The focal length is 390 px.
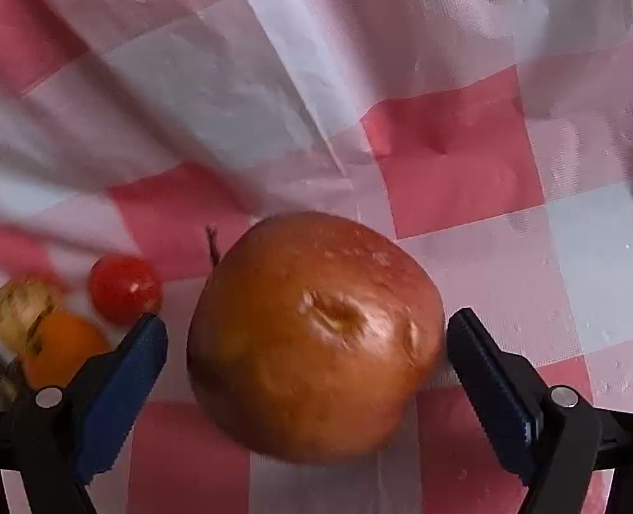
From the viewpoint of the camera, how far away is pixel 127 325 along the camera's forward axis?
0.513 feet

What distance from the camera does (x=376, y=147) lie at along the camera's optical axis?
12.9cm

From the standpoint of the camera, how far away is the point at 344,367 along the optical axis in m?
0.076

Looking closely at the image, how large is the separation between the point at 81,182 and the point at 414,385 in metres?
0.144

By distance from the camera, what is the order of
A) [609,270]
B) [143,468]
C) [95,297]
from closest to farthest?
[609,270] < [143,468] < [95,297]

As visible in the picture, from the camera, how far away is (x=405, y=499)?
0.100m

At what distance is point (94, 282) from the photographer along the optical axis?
15.1 centimetres

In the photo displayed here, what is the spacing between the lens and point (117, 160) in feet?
0.420

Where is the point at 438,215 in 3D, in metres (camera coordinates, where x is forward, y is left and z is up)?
(0.137, -0.044, 0.015)

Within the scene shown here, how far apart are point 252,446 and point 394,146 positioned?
0.104 meters

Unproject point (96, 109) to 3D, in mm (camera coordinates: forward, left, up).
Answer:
(104, 70, 45)

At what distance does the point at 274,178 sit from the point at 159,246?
69 mm

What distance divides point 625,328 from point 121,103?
176 millimetres

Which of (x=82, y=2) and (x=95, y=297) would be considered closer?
(x=82, y=2)

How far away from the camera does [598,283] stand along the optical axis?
0.355 ft

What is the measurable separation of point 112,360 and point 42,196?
10.8 cm

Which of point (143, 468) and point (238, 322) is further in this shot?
point (143, 468)

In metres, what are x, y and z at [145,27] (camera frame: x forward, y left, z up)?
(0.075, 0.041, 0.054)

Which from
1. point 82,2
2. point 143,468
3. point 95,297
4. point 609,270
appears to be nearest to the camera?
point 82,2

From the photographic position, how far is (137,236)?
16.3 cm

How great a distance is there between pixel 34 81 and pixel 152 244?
0.091 meters

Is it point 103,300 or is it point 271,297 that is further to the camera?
point 103,300

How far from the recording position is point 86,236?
0.162 metres
